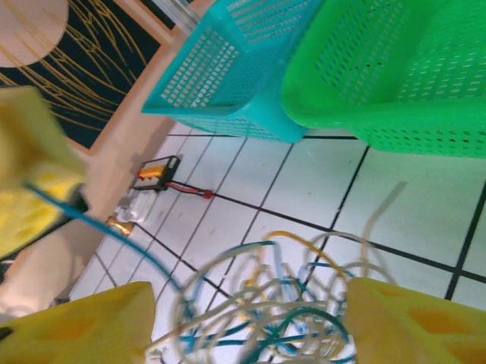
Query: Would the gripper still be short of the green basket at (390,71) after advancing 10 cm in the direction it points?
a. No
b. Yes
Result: b
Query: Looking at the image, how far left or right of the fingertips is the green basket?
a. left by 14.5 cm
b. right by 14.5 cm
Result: b
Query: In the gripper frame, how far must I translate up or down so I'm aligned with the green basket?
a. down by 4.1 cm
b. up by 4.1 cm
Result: b
